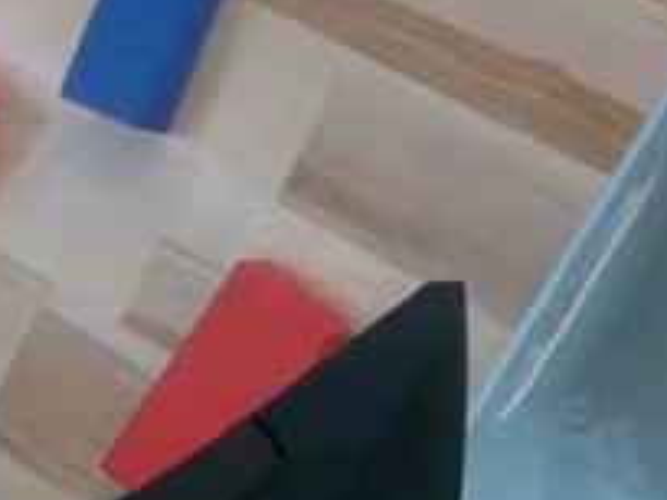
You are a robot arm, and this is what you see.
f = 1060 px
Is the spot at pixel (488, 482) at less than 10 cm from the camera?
No.
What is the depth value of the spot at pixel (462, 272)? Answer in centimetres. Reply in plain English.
Seen from the camera, the spot at pixel (462, 272) lies at a depth of 26.5 cm.
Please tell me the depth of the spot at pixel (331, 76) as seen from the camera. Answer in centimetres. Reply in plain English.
The spot at pixel (331, 76) sits 27.7 cm from the camera.
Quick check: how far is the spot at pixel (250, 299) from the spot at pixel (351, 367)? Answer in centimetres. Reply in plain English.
The Euclidean distance from the spot at pixel (250, 299) to the spot at pixel (351, 367) measures 17.9 cm.
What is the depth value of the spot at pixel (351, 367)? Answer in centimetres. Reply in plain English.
In camera coordinates, the spot at pixel (351, 367) has a depth of 8.7 cm.
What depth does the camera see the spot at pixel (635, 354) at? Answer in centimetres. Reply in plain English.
Relative to the camera, the spot at pixel (635, 354) sits at a depth of 25.1 cm.
